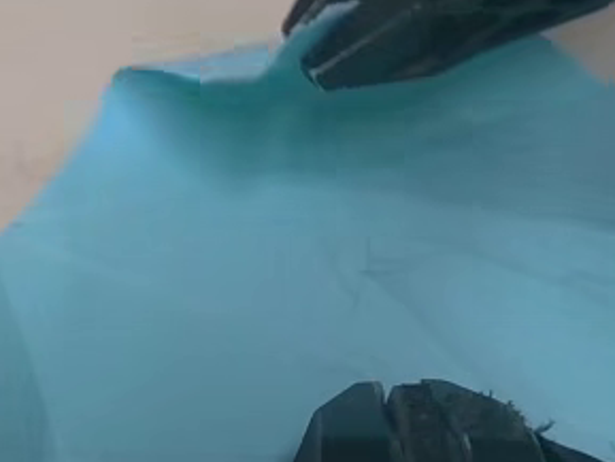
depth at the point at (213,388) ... 97 millimeters
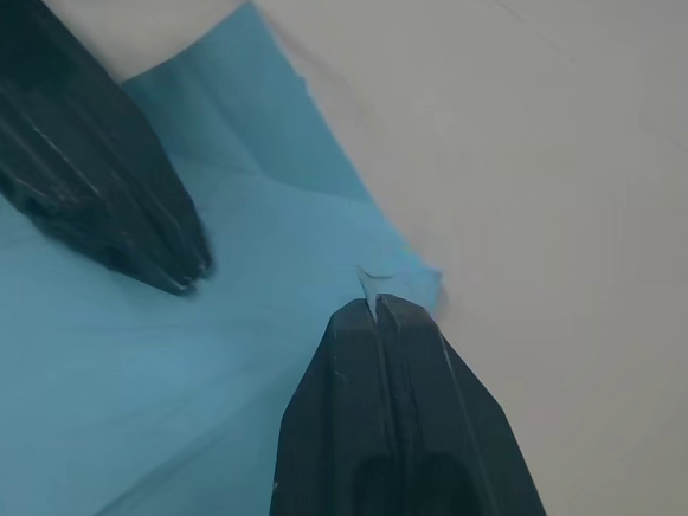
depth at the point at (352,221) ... 122 millimeters
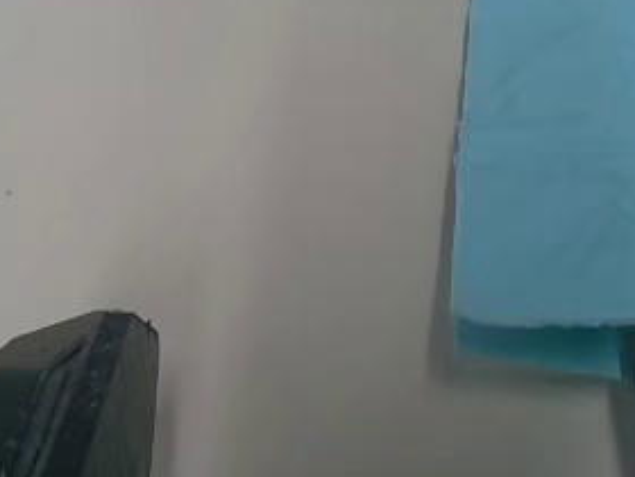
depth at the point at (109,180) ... 131 millimeters
